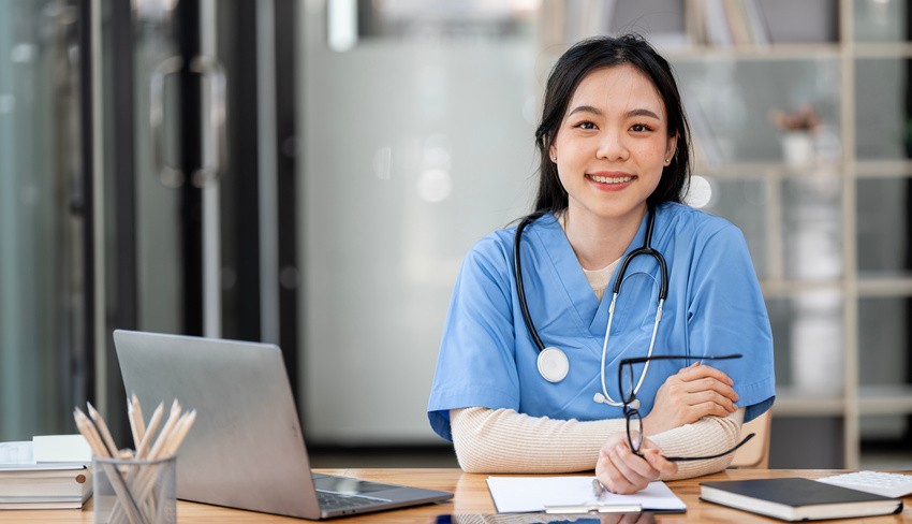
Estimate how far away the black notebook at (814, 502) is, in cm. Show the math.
Edge pixels: (701, 499), (902, 499)
Actual size ≈ 19.5 cm
Size in pixels = 902 − 701 = 201 px
Focal length ≈ 2090 px
Distance from the camera = focal length × actual size ÷ size in pixels = 2090 × 19.5 ÷ 201 = 202.8 cm
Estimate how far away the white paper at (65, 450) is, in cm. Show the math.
Edge pixels: (32, 449), (91, 449)
Actual size ≈ 6.1 cm
Size in pixels = 91 − 32 = 59 px
Distance from the camera = focal length × actual size ÷ size in pixels = 2090 × 6.1 ÷ 59 = 216.1 cm
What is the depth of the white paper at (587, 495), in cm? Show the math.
Edge pixels: (490, 494), (676, 495)
Actual size ≈ 18.7 cm
Size in pixels = √((676 − 490)² + (495 − 494)²) = 186 px
Distance from the camera = focal length × actual size ÷ size in pixels = 2090 × 18.7 ÷ 186 = 210.1 cm
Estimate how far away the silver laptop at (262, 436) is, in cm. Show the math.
Edge pixels: (114, 332), (451, 497)
Actual size ≈ 36.4 cm
Size in pixels = √((451 − 114)² + (497 − 332)²) = 375 px
Distance from the camera = focal length × actual size ÷ size in pixels = 2090 × 36.4 ÷ 375 = 202.9 cm
